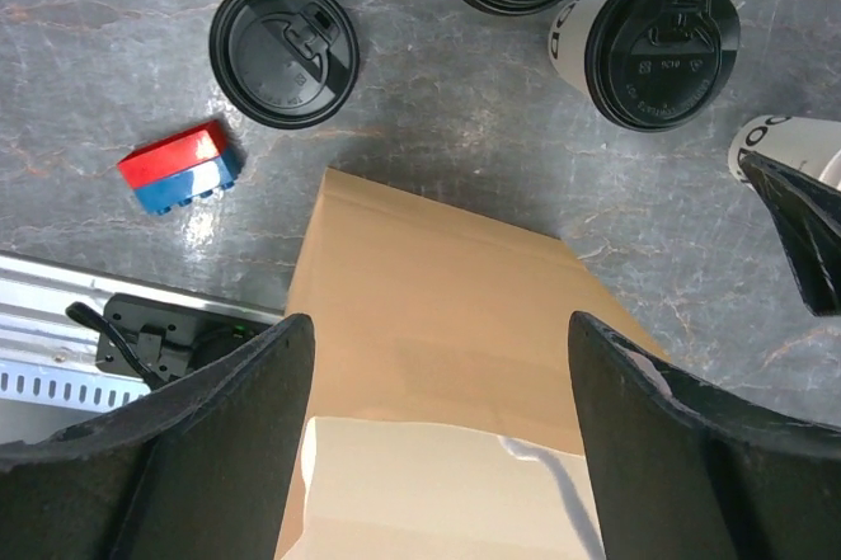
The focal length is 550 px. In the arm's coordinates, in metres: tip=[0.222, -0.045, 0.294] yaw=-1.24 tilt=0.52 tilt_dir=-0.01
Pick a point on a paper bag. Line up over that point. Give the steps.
Paper bag: pixel (438, 292)
Spot straight below the gripper: (369, 135)
Gap right in the picture ~ 0.023 m
Gap up in the picture ~ -0.054 m
Picture right, in the arm's axes = (cos(yaw), sin(yaw)) = (cos(-1.24), sin(-1.24)) = (0.325, -0.946)
Picture up, in the arm's axes = (-sin(yaw), cos(yaw)) = (0.946, 0.325)
Move = gap right * picture right + gap up * picture up = 0.023 * (0.325, -0.946) + (-0.054) * (0.946, 0.325) = (-0.044, -0.039) m
Goal = tip + move = (0.222, -0.045) + (-0.044, -0.039) = (0.178, -0.084) m
Distance to move = sqrt((-0.044)**2 + (-0.039)**2) = 0.059 m
Lined up to begin with (within 0.02 m)? 0.059 >= 0.02, so no
